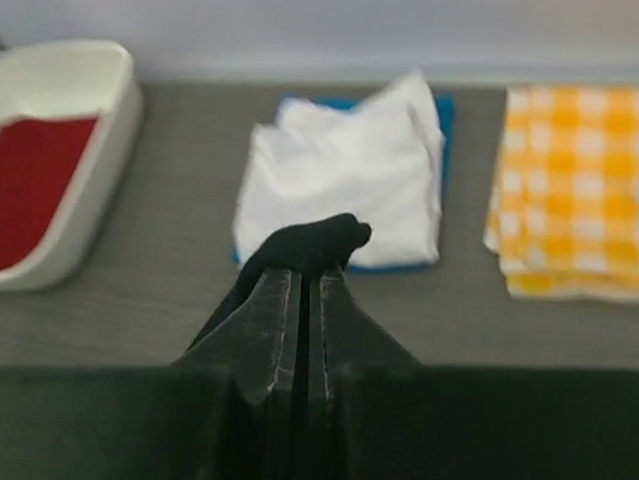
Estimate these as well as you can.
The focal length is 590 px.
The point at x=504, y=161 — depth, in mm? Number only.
607

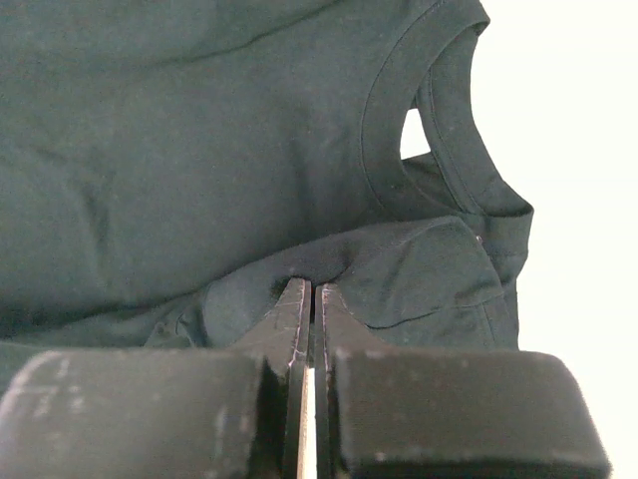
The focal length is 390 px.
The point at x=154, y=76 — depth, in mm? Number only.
274

